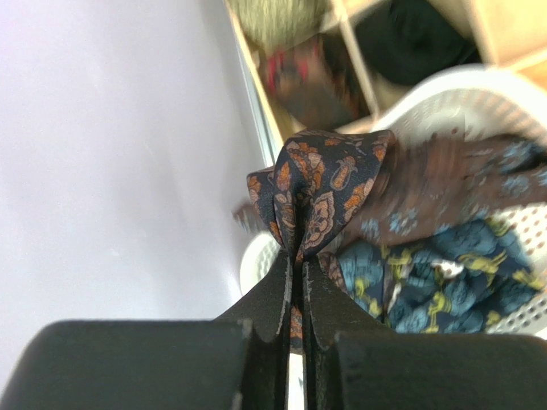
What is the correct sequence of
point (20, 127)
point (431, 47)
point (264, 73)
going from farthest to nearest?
point (20, 127)
point (264, 73)
point (431, 47)

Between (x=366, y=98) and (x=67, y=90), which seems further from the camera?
(x=67, y=90)

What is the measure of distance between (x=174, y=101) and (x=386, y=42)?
249 mm

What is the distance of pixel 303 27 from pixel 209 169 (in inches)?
7.66

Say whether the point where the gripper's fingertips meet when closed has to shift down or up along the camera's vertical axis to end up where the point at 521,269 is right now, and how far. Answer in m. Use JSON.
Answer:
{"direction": "down", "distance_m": 0.042}

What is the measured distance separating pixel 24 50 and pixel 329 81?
327mm

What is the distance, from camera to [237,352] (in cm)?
3.4

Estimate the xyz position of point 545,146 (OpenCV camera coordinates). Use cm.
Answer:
(23.9, -5.1, 30.6)

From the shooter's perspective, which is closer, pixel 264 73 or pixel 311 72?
pixel 311 72

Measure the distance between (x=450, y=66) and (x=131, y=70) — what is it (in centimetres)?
34.7

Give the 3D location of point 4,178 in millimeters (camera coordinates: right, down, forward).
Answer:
(-283, -28, 408)

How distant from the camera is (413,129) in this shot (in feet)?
1.20

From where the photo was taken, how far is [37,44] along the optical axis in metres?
0.41

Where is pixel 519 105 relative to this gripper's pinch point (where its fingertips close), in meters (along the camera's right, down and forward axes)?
(0.189, -0.101, 0.136)

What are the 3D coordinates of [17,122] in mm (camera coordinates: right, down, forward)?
(-270, -88, 410)

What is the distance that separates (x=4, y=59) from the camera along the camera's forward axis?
1.337ft

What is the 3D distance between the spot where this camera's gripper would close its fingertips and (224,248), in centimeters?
31.6

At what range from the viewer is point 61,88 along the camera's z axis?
41.8 cm

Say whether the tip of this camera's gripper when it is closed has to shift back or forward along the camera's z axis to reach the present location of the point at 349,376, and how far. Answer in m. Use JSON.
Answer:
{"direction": "back", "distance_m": 0.116}

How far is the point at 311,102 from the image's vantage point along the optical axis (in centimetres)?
36.3

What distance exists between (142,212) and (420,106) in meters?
0.31

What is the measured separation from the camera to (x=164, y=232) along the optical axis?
0.43 metres

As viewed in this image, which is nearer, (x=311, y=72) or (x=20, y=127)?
(x=311, y=72)

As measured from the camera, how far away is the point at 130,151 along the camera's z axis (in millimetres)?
430

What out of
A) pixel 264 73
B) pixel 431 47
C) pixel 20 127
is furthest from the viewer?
pixel 20 127

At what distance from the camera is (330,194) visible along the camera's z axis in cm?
12.7

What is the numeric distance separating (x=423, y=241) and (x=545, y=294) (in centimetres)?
12.1
